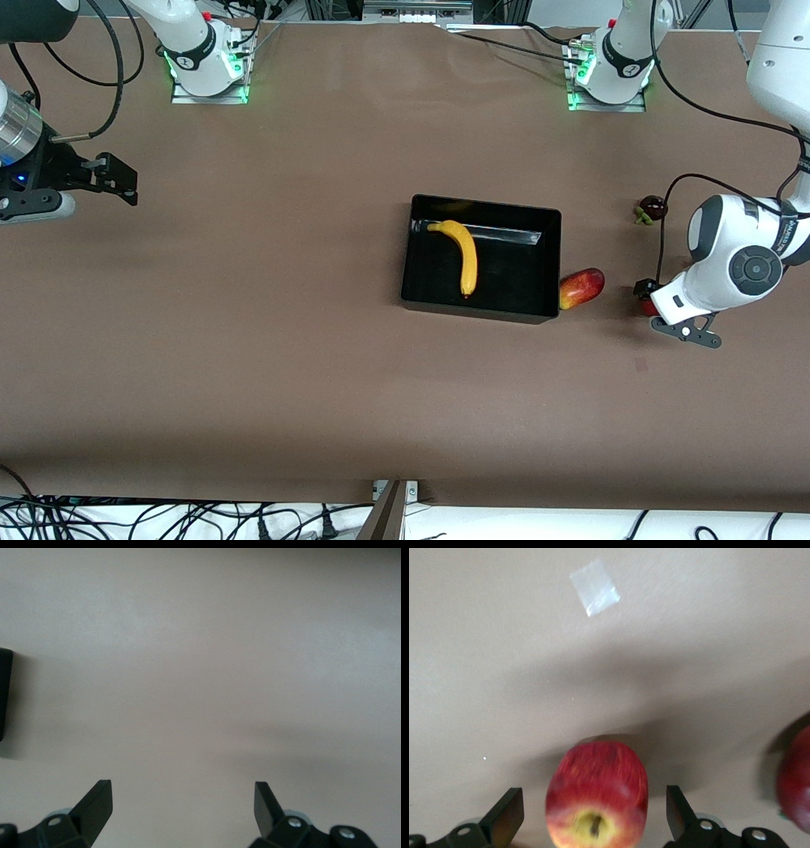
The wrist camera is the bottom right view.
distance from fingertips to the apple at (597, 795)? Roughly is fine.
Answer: about 3 centimetres
